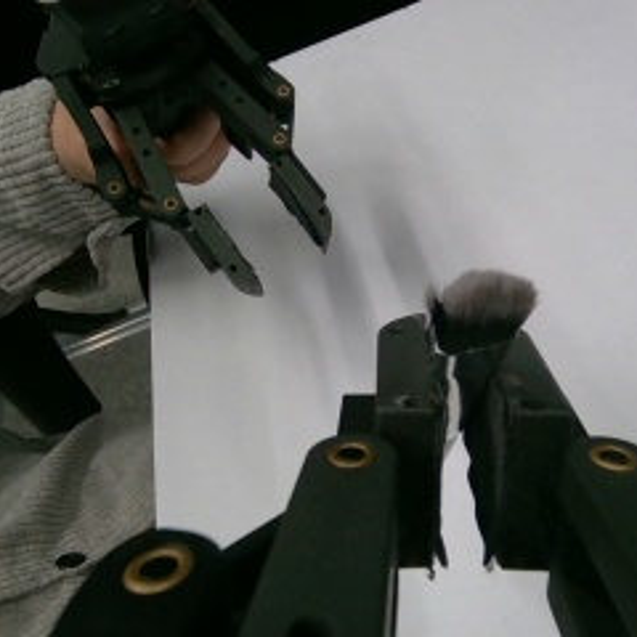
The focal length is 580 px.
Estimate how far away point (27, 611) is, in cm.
32.1
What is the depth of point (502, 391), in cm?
7.9
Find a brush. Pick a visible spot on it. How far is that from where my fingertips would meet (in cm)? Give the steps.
Where the fingertips would meet: at (434, 351), depth ≈ 11.2 cm
Brush: at (481, 309), depth ≈ 8.9 cm
Forward = object depth − fingertip depth = 8.9 − 11.2 = -2.3 cm
Right of the fingertips ≈ 0.5 cm
Down from the fingertips ≈ -0.8 cm
Straight-line distance = √(forward² + right² + down²) = √((-2.3)² + 0.5² + (-0.8)²) = 2.5 cm
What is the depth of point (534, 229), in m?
0.311
